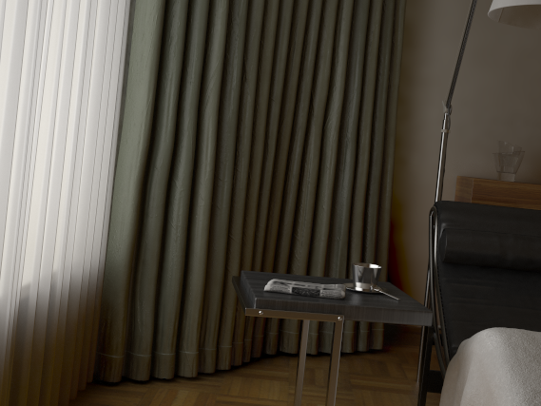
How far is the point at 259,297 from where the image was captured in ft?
7.80

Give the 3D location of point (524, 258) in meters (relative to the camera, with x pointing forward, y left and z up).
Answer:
(3.12, -0.95, -0.21)

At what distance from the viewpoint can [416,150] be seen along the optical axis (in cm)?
432

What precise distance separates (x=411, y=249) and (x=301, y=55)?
1.25 meters

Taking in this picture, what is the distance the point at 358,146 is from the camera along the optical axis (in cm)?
396

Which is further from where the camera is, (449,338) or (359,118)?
(359,118)

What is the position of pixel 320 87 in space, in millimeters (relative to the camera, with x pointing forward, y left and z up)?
(3775, -229, 522)

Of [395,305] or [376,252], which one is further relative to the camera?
[376,252]

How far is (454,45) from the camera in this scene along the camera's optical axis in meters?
4.27

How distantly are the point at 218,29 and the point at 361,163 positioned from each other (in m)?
1.06

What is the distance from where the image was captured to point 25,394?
232 centimetres

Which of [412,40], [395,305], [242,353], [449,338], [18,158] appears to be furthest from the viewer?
[412,40]

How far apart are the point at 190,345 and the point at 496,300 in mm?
1180

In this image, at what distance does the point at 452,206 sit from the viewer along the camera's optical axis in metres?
3.36

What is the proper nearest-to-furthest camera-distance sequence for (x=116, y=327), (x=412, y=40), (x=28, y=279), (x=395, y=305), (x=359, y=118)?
(x=28, y=279)
(x=395, y=305)
(x=116, y=327)
(x=359, y=118)
(x=412, y=40)

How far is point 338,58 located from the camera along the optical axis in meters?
3.81

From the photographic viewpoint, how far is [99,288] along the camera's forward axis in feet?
10.0

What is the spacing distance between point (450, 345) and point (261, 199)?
1.09 metres

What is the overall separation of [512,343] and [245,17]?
1765mm

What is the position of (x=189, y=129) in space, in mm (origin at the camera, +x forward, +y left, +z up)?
(3225, 309, 282)

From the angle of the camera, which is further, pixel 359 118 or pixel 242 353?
pixel 359 118

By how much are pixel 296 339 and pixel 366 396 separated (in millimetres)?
586

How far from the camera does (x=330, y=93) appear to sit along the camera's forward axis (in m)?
3.84
